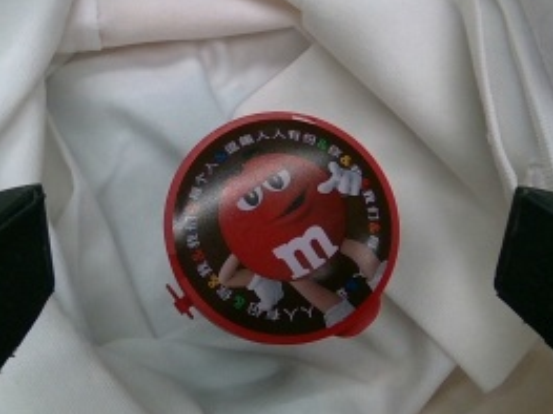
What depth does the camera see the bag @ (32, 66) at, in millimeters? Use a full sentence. In camera coordinates, the bag @ (32, 66) has a depth of 168 millimeters.
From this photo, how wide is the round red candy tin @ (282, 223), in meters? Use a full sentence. Width-wise, the round red candy tin @ (282, 223) comes in at 0.063 meters.
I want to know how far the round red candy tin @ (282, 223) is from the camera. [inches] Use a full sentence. Looking through the camera, the round red candy tin @ (282, 223) is about 4.8 inches away.
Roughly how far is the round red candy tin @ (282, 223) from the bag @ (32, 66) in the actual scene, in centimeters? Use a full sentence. The segment joining the round red candy tin @ (282, 223) and the bag @ (32, 66) has a length of 11.5 centimeters.
